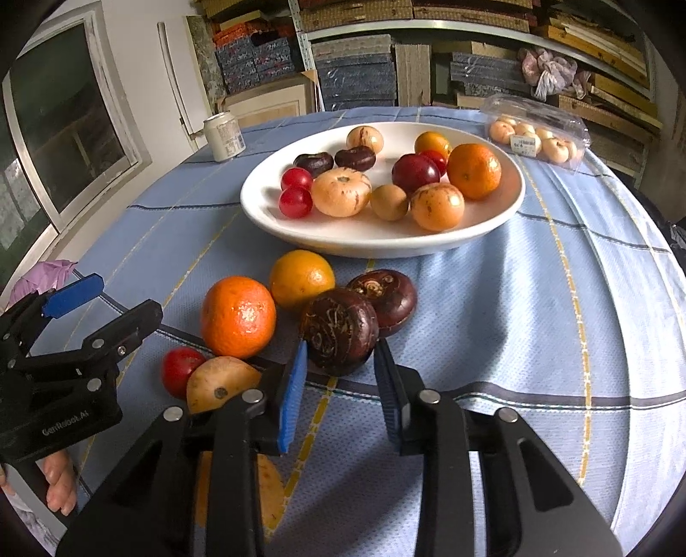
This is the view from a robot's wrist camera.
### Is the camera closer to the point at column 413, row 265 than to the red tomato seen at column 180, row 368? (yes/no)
No

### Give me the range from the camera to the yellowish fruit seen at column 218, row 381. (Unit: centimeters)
10.7

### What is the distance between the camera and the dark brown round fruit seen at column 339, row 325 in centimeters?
11.5

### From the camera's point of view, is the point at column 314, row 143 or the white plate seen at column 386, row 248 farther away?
point at column 314, row 143

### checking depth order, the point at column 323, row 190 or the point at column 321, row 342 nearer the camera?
point at column 321, row 342

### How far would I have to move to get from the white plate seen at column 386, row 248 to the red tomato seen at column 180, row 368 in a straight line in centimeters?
13.0

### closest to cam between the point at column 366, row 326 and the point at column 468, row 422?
point at column 468, row 422

